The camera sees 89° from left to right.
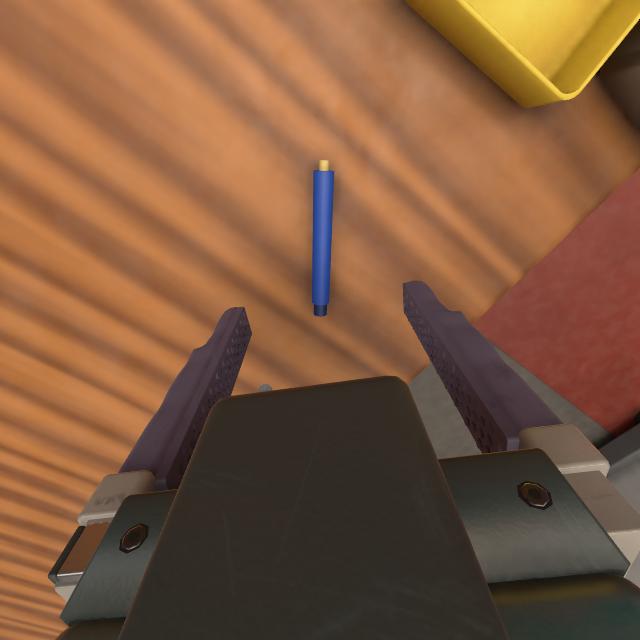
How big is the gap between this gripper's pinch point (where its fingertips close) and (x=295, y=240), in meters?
0.125

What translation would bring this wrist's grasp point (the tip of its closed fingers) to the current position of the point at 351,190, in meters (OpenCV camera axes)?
(0.023, -0.097, 0.089)

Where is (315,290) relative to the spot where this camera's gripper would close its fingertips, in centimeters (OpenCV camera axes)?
(-0.6, -2.0, 11.3)

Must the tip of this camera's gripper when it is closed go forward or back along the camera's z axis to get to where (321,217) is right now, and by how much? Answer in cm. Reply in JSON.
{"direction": "forward", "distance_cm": 8.3}

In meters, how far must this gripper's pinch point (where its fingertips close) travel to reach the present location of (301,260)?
0.125

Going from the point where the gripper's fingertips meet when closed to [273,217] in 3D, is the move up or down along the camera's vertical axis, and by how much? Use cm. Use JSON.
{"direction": "up", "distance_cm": 7.9}

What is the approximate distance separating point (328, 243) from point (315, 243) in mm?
11

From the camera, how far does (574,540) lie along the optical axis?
4.6 centimetres

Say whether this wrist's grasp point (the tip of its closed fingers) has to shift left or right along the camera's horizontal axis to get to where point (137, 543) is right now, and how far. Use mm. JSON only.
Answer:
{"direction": "left", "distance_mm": 33}

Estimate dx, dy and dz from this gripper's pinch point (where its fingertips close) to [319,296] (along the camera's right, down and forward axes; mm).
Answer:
(-3, -15, 114)

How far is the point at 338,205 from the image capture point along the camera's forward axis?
262mm

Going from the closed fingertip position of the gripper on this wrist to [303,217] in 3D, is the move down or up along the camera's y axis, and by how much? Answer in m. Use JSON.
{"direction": "up", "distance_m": 0.079}

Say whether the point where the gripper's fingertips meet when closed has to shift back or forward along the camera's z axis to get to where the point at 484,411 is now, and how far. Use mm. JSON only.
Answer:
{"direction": "back", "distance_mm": 84}

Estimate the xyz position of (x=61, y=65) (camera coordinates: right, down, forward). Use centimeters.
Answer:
(-17.4, -17.1, 21.8)

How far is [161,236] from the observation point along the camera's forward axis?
272 mm

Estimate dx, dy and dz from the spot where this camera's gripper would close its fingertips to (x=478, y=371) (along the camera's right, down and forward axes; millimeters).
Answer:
(44, 21, -74)

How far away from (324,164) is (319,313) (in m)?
0.121

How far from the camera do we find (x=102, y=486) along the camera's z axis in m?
0.076

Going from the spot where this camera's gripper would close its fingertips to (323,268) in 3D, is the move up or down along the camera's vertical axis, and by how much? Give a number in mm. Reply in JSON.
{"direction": "up", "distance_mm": 37}
